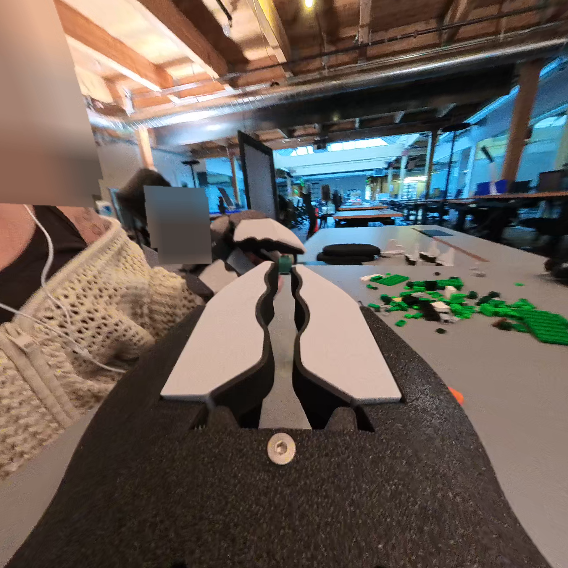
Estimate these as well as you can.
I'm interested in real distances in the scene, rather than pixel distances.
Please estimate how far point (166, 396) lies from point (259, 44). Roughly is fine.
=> Close to 544 centimetres.
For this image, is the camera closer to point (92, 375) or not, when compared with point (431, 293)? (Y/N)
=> Y
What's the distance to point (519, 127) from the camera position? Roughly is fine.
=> It's about 380 centimetres away.
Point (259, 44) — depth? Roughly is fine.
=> About 385 centimetres from the camera.
